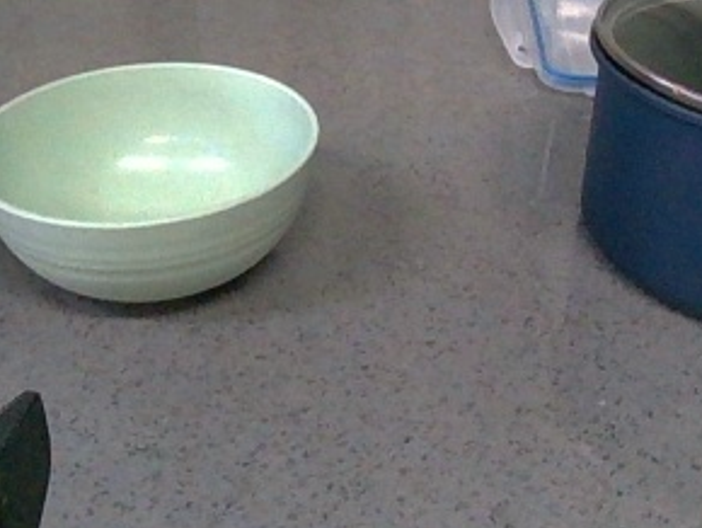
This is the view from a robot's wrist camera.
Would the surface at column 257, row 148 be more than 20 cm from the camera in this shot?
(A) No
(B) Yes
(B)
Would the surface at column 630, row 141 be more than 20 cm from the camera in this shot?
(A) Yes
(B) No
(A)
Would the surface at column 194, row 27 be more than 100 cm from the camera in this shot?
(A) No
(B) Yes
(A)
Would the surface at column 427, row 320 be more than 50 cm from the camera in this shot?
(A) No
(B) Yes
(A)
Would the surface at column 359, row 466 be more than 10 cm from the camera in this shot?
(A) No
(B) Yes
(B)
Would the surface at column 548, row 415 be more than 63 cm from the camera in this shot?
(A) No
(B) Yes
(A)
